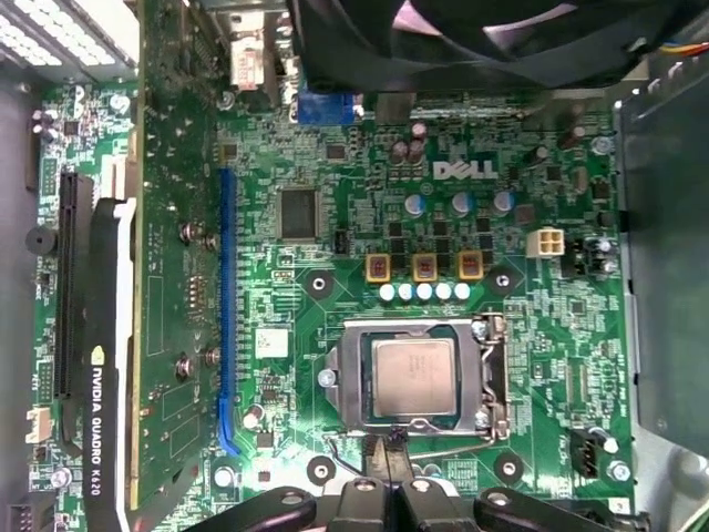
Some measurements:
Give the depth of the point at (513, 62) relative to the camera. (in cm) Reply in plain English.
From the viewpoint of this photo, the point at (513, 62) is 12.8 cm away.

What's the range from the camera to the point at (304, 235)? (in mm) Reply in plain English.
From the lens, the point at (304, 235) is about 181 mm away.

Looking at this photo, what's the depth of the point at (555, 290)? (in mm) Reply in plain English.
The estimated depth of the point at (555, 290) from the camera is 179 mm.

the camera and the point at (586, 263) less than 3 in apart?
No.

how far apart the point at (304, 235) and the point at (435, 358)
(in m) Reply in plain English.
The Euclidean distance from the point at (304, 235) to the point at (435, 358) measures 0.072 m.

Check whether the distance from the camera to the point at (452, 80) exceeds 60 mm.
Yes.

